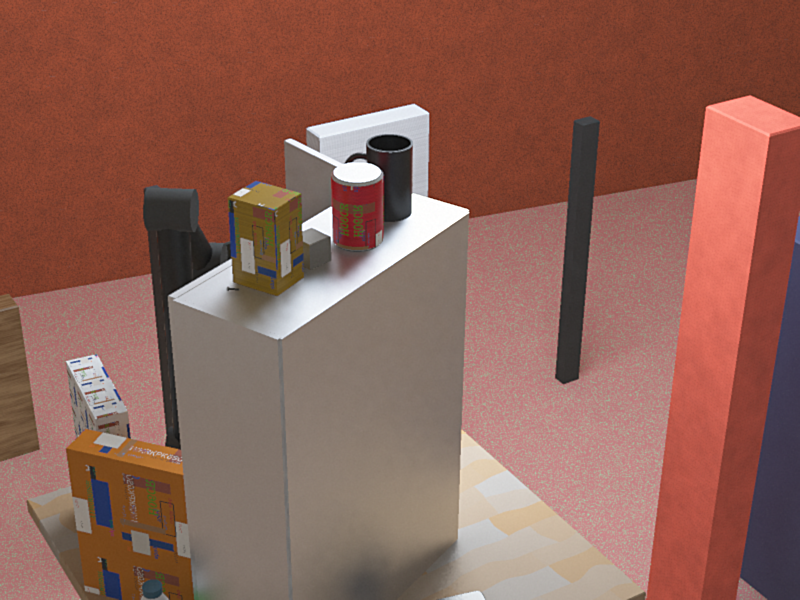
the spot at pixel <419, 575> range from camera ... 2.3 m.
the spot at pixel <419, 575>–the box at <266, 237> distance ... 0.8 m.
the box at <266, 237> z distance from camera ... 1.8 m.
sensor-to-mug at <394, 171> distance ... 2.0 m.
